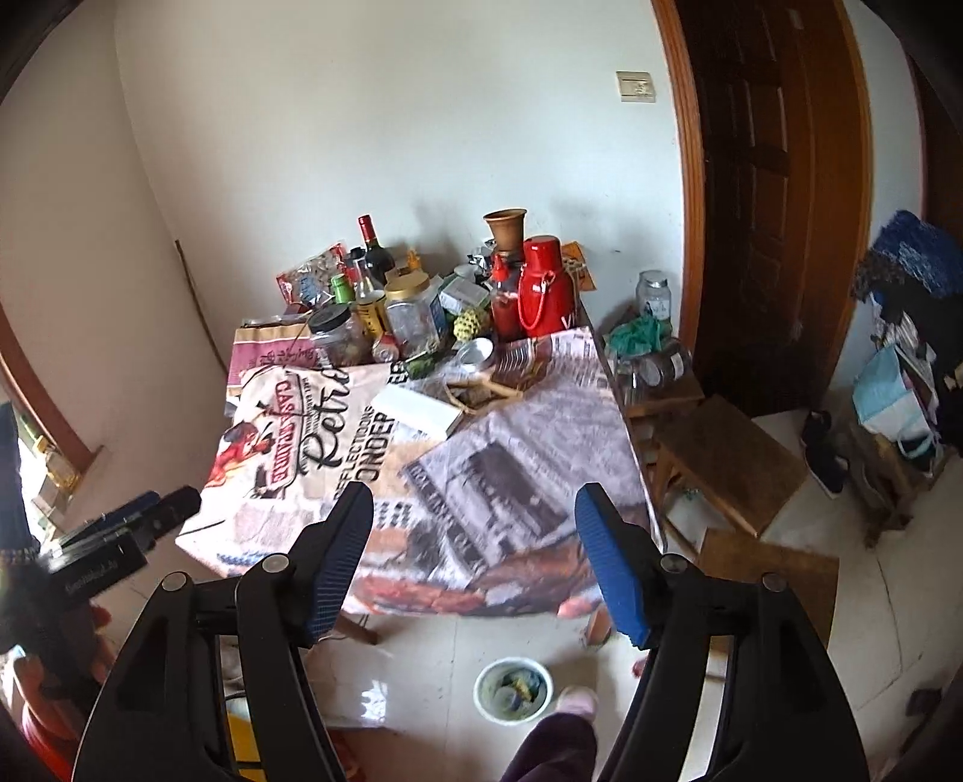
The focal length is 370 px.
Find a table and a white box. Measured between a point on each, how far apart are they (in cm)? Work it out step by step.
Table: pixel (434, 476), depth ≈ 49.8 cm
White box: pixel (415, 409), depth ≈ 58.2 cm
Difference in the image plane ≈ 9.5 cm
Depth difference = 58.2 − 49.8 = 8.4 cm
Total distance = √(difference in the image plane² + depth difference²) = √(9.5² + 8.4²) = 12.7 cm
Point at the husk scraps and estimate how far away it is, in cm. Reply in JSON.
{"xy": [481, 388], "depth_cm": 57.9}
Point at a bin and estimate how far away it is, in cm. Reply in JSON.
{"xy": [513, 689], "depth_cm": 74.8}
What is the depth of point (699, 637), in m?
0.051
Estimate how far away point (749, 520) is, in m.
0.556
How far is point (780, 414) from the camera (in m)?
1.170
